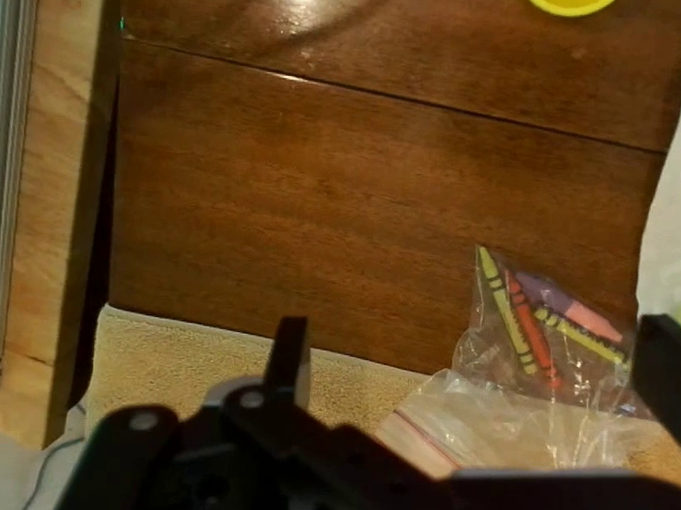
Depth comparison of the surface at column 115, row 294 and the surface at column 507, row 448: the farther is the surface at column 115, row 294.
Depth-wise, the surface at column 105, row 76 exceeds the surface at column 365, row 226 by eight centimetres.
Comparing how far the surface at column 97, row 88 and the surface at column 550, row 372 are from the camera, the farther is the surface at column 97, row 88.
